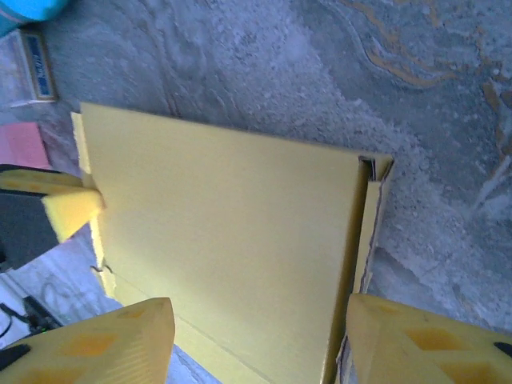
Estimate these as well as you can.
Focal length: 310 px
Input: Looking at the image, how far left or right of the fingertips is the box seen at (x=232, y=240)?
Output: 1.4 cm left
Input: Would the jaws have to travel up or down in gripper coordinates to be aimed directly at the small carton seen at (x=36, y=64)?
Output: up
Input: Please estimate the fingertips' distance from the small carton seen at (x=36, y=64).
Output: around 30.4 cm
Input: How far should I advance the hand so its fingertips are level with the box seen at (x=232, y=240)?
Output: around 6.7 cm
